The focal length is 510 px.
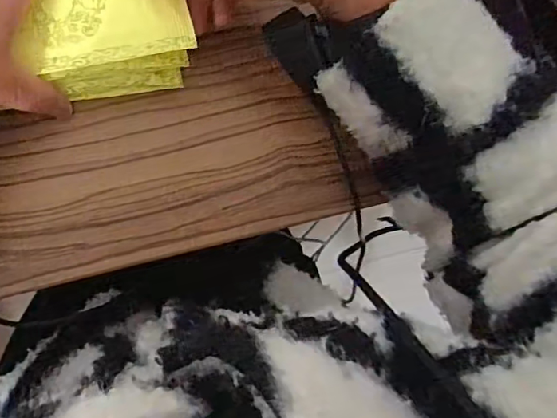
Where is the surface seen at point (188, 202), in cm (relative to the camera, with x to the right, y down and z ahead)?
(-6.4, -0.6, 35.2)

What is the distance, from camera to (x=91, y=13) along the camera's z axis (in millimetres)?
294

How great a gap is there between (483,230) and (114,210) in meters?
0.23

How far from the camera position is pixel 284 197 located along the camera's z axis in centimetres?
36.9

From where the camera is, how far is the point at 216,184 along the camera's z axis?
1.181ft

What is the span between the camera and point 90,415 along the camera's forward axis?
141 mm

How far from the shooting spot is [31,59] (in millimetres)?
286

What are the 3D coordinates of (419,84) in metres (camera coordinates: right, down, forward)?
(0.075, -0.071, 0.294)

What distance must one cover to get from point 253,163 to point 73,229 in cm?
13.4

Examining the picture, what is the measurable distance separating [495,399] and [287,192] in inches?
7.44

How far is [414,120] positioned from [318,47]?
0.239ft

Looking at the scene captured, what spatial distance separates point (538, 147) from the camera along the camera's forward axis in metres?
0.32

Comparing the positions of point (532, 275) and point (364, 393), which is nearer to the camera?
point (364, 393)

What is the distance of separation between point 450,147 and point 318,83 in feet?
0.27

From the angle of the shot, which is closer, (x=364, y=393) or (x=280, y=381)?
(x=280, y=381)

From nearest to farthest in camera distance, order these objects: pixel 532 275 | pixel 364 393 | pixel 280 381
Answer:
pixel 280 381 < pixel 364 393 < pixel 532 275

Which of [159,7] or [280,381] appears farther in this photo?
[159,7]

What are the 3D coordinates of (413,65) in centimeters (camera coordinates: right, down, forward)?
(7.2, -8.1, 29.0)

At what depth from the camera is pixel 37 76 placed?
28.5 centimetres

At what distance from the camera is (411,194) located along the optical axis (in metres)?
0.34

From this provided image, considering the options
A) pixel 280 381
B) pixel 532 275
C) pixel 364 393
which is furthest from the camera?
pixel 532 275

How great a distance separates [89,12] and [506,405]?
28.7cm

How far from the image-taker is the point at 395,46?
0.930 ft
